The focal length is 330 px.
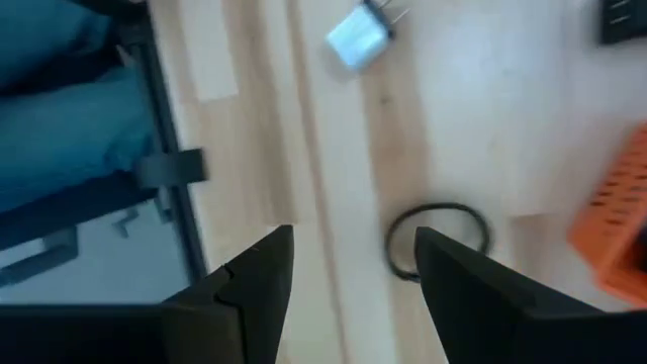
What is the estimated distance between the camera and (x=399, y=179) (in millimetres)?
233

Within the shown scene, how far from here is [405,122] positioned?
0.740 ft

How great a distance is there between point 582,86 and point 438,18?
0.333ft

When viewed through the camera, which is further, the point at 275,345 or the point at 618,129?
the point at 618,129

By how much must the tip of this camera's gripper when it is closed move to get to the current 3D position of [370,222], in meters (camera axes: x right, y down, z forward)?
(0.024, 0.010, 0.133)

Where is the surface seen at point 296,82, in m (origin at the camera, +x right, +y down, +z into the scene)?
(-0.019, -0.071, 0.230)

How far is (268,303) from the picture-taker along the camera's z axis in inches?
2.96

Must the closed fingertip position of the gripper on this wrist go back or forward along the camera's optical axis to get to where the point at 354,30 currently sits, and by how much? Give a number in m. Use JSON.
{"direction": "forward", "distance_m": 0.084}

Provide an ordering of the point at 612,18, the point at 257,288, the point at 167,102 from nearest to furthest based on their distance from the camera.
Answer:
the point at 257,288 → the point at 612,18 → the point at 167,102

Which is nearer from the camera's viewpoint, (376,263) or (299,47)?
(299,47)

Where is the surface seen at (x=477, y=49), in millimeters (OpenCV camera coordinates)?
(100, -87, 211)

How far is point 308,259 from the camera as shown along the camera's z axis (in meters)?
0.253

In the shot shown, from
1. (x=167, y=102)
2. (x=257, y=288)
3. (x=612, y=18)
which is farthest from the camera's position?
(x=167, y=102)

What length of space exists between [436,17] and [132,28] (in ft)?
0.698

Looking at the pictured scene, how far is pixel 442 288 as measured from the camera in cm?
8.5

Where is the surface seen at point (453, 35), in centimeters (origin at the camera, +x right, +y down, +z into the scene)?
(8.4, -9.6, 21.2)

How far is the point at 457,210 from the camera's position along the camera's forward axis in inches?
9.10

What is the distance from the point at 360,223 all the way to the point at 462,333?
167 millimetres

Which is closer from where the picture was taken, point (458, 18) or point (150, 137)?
point (458, 18)

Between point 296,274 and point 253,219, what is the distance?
5.5cm

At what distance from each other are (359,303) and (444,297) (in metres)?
0.182

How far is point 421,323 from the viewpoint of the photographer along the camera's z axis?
250 millimetres

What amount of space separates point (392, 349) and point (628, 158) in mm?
205

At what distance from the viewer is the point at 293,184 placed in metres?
0.244

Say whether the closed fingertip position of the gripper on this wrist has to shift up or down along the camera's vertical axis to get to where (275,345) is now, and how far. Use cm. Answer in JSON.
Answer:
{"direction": "down", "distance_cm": 2.3}

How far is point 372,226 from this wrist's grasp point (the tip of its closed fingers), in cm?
13.6

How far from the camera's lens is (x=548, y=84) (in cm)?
20.9
